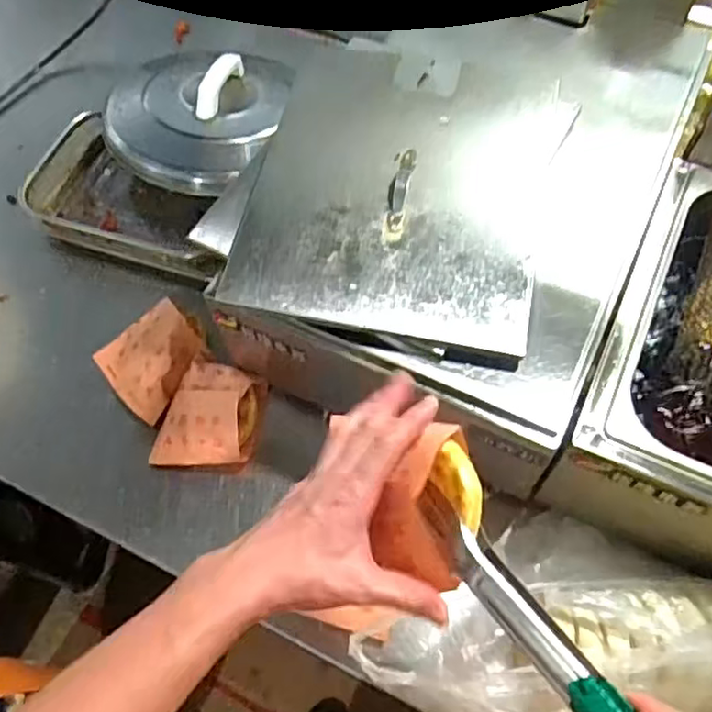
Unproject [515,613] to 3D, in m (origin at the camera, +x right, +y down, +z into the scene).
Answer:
(0.098, 0.159, 0.404)

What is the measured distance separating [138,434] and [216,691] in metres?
0.810

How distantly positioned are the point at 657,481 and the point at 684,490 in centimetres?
2.1

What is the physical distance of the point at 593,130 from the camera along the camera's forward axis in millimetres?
634

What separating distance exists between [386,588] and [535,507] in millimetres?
308

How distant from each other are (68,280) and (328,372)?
0.364 meters

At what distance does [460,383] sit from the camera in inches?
21.82

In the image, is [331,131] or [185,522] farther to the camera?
[185,522]

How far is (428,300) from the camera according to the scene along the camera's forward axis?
556mm

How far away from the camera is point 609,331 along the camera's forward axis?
571 millimetres

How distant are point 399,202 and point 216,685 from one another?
3.667 ft

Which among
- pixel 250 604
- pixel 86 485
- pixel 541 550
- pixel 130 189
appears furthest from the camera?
pixel 130 189

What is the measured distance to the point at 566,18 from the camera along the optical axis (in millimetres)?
712

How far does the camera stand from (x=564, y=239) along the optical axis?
0.586 meters

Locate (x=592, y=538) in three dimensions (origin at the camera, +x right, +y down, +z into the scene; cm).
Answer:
(23.6, 18.2, 65.3)

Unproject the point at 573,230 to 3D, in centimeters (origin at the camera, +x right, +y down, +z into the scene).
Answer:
(19.7, -11.3, 59.2)

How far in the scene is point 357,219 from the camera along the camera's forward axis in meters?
0.585

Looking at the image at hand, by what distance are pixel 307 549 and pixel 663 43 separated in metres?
0.622

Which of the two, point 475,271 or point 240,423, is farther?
point 240,423

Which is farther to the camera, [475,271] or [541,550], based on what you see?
[541,550]

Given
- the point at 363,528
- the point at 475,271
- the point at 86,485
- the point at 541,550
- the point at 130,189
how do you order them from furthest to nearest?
1. the point at 130,189
2. the point at 86,485
3. the point at 541,550
4. the point at 475,271
5. the point at 363,528

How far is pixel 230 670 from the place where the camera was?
4.345 feet

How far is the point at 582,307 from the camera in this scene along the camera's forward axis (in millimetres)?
573
